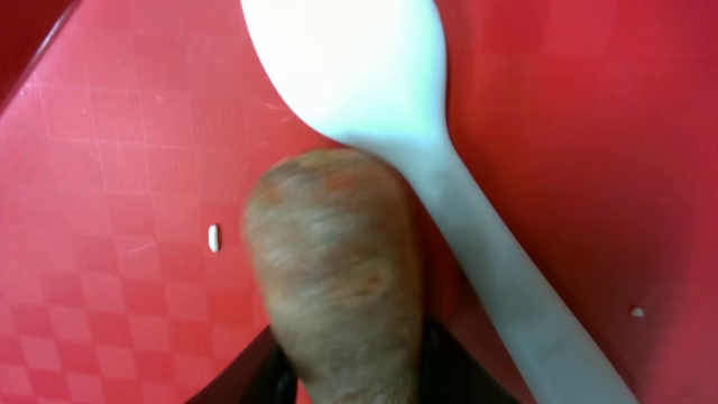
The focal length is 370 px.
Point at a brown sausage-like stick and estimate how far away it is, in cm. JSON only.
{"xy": [330, 237], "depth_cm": 6.7}
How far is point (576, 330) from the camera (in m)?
0.090
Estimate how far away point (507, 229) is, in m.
0.085
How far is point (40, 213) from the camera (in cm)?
9.8
